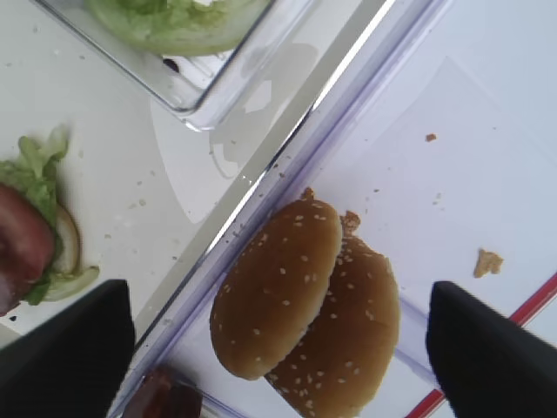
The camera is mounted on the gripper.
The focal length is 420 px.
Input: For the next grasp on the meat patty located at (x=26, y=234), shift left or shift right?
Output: left
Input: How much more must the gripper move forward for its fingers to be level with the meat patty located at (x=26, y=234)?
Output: 98 mm
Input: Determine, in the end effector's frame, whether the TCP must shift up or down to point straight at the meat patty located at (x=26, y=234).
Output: down
